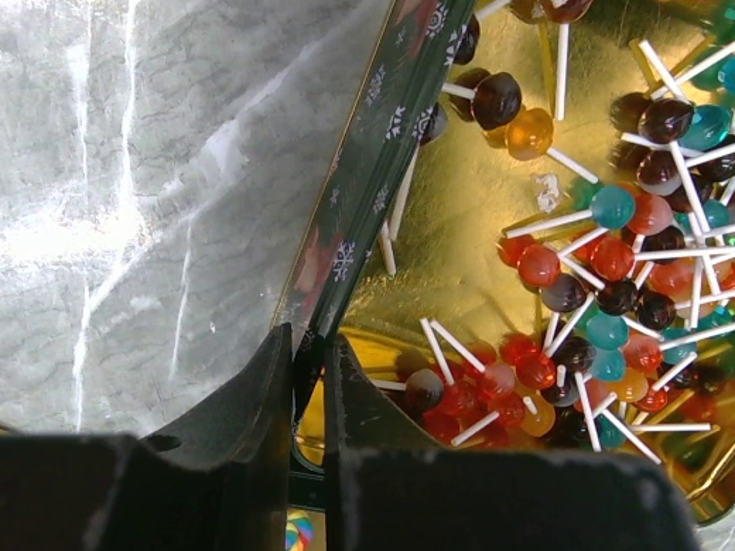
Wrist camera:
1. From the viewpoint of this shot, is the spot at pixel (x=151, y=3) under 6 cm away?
No
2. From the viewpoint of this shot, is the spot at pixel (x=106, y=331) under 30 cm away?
Yes
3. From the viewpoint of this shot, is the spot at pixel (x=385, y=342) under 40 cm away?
Yes
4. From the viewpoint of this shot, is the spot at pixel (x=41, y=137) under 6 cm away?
No
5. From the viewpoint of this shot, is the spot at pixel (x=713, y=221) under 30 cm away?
Yes
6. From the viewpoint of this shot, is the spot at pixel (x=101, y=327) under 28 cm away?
Yes
